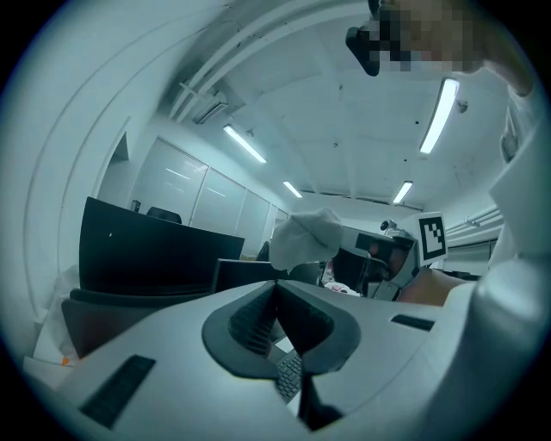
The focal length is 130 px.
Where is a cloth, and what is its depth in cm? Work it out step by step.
Pixel: (306, 238)
Edges: (297, 214), (312, 261)
Apparent span = sqrt((312 - 297)**2 + (261 - 214)**2) = 49 px
Actual span ~ 7.6 cm
Depth = focal length * actual span / apparent span = 130 * 7.6 / 49 = 20.2 cm
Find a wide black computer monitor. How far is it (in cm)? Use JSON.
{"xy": [188, 253], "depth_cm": 41.1}
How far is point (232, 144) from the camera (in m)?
2.932
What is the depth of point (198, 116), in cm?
192.7
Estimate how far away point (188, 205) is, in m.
2.303
